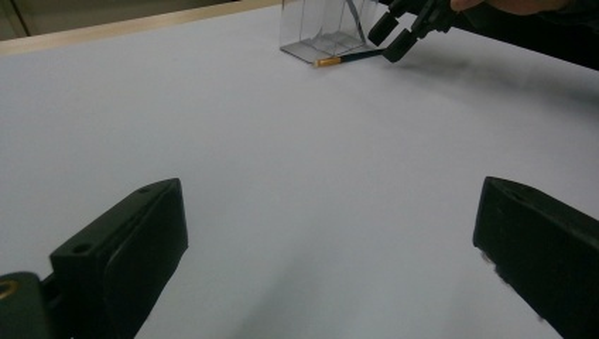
Give me the range from the camera to point (493, 192). [cm] Number only.
8.2

Give me the range from the camera to point (180, 50). [cm] Number only.
34.9

Give me the range from the camera to point (283, 182). [cm] Number only.
21.8

Give me the range from the camera to point (267, 253). [cm] Number only.
17.6

